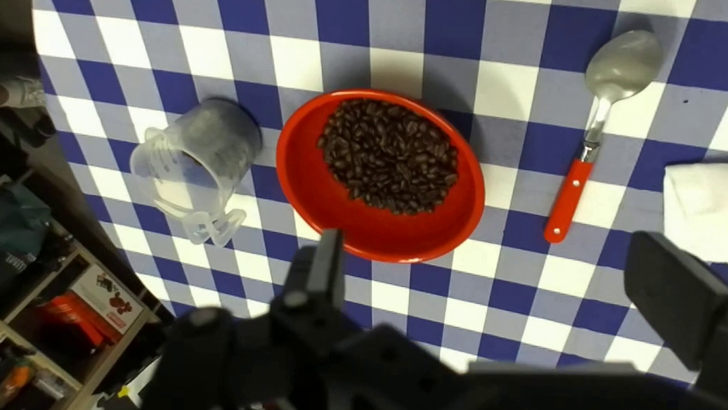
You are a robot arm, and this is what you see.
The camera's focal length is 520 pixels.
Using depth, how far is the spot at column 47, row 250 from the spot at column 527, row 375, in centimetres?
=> 201.9
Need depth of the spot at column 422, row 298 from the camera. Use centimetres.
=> 54.3
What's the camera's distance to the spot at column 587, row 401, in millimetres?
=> 88
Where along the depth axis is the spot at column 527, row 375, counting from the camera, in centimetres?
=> 9.6
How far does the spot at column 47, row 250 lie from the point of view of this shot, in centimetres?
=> 178.9
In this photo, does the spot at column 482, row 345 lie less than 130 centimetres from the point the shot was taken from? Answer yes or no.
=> Yes.
